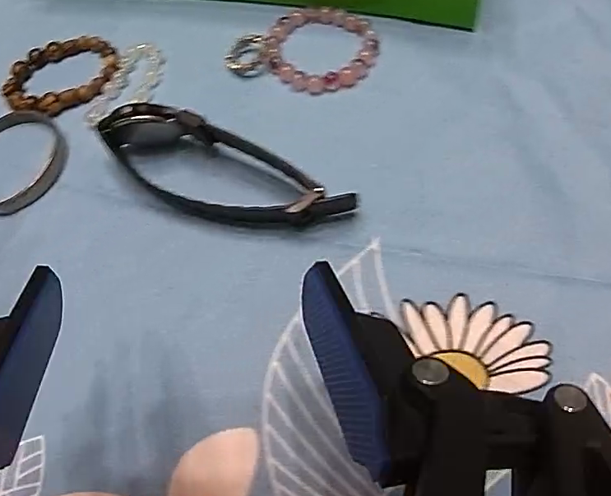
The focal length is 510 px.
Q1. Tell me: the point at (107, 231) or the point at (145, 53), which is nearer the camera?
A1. the point at (107, 231)

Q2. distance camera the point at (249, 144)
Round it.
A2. 19 cm

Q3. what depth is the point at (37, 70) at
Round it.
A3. 24 cm

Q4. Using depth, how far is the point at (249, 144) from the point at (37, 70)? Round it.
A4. 15 cm

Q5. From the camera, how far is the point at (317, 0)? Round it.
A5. 24 cm

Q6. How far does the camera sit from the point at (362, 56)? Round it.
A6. 22 cm

